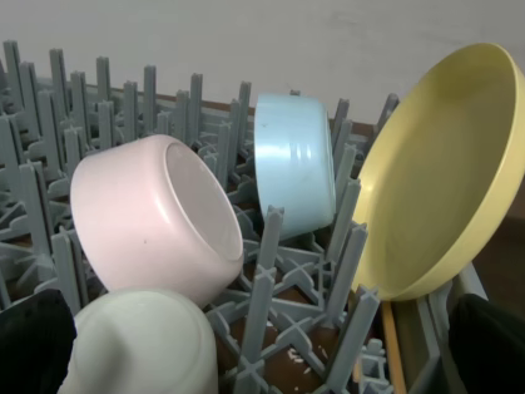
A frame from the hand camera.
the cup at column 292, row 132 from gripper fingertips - 19 centimetres
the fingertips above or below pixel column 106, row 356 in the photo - above
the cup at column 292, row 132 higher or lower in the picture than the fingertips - higher
